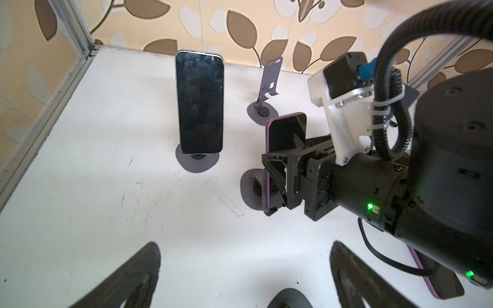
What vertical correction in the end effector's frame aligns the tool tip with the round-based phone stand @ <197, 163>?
Down: 3.3 inches
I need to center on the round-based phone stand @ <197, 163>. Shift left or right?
Left
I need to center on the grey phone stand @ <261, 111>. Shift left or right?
Right
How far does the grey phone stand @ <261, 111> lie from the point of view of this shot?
17.9 inches
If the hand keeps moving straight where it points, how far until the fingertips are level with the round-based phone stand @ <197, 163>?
9.4 inches
